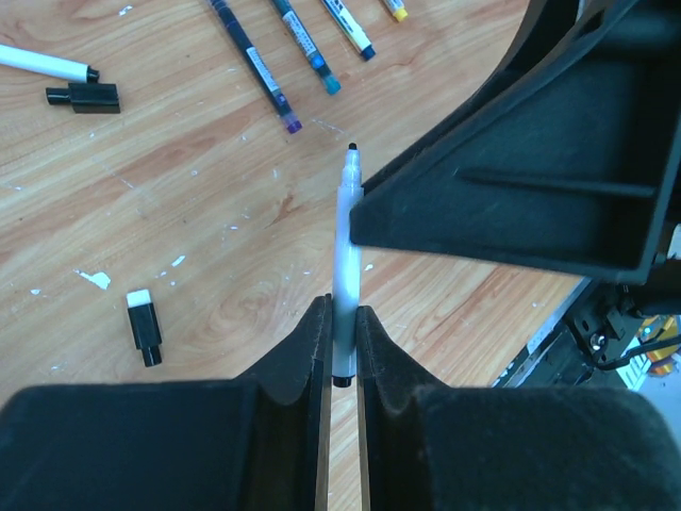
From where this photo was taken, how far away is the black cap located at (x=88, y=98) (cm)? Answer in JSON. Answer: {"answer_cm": 22.0}
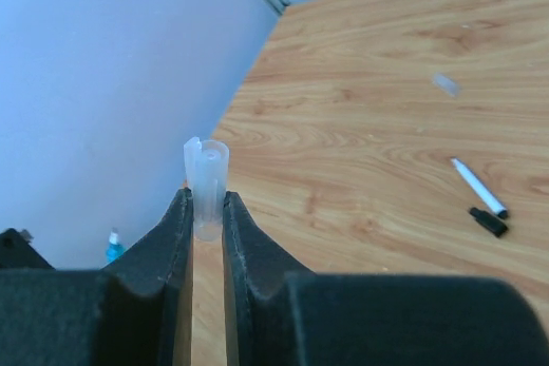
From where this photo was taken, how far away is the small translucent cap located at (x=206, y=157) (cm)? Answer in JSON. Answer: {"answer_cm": 12.8}
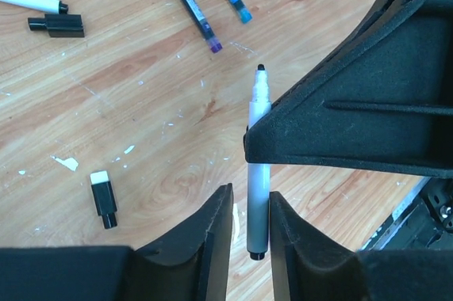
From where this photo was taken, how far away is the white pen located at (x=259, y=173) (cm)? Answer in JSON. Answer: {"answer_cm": 13.5}
